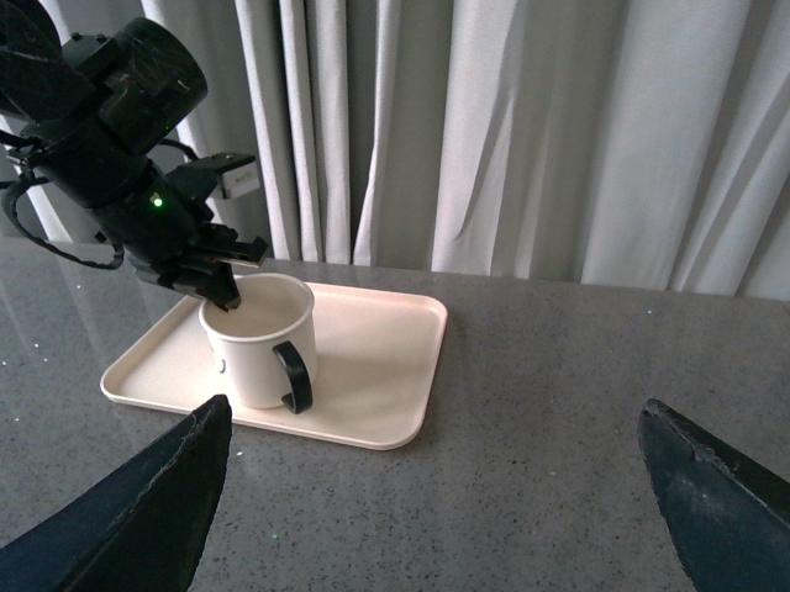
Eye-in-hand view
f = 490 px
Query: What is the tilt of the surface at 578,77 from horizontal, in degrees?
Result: roughly 88 degrees
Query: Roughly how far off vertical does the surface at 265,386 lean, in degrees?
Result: roughly 8 degrees
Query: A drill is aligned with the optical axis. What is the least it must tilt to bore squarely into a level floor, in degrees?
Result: roughly 58 degrees
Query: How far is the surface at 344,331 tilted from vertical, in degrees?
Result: roughly 90 degrees
